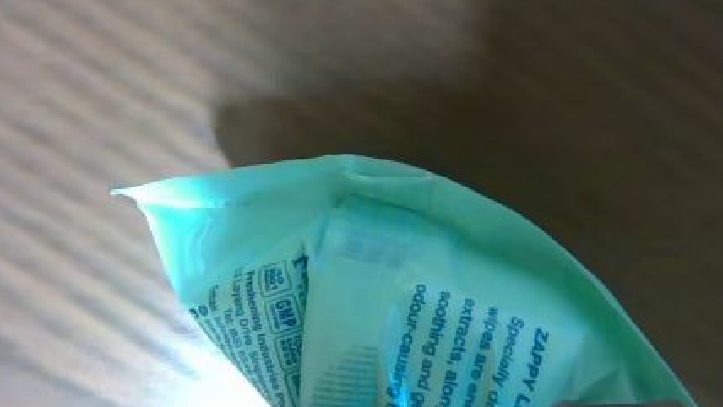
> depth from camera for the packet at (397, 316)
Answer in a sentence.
Looking through the camera, the packet at (397, 316) is about 73 mm away.
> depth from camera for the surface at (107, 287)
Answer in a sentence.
Looking through the camera, the surface at (107, 287) is about 110 mm away.
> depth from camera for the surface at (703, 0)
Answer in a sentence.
Looking through the camera, the surface at (703, 0) is about 87 mm away.
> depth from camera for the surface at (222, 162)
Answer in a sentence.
Looking through the camera, the surface at (222, 162) is about 102 mm away.
